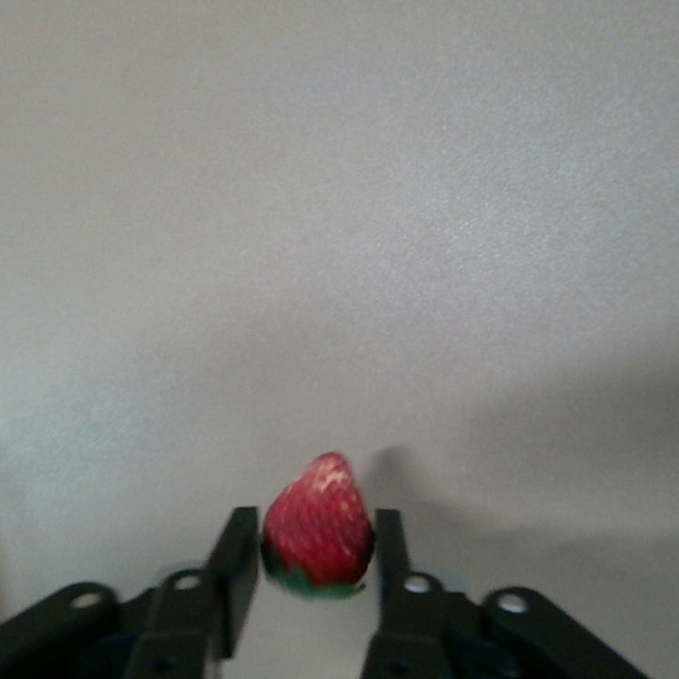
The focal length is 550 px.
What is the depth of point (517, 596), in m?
0.11
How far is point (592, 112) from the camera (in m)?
0.15
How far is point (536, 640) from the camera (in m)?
0.10
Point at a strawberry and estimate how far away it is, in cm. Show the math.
Pixel: (317, 529)
Endpoints: (294, 481), (336, 596)
Apparent span = √((336 − 294)² + (596 − 481)²) = 122 px
True span ≈ 3.2 cm
Distance from the camera = focal length × true span / apparent span = 550 × 3.2 / 122 = 14.4 cm
